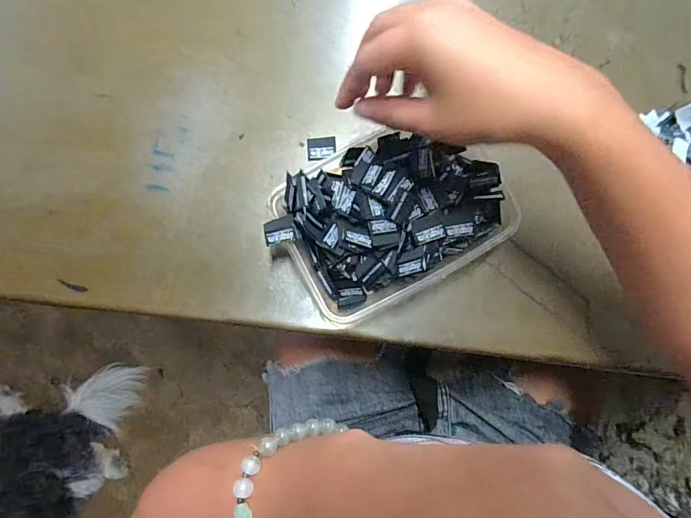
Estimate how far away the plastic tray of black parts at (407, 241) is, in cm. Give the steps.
Endpoints: (272, 260), (482, 160)
Actual span ~ 18.3 cm
Apparent span = sqrt((482 - 272)**2 + (260 - 160)**2) = 233 px
Focal length ~ 400 px
Distance from the camera = focal length * actual span / apparent span = 400 * 18.3 / 233 = 31.4 cm
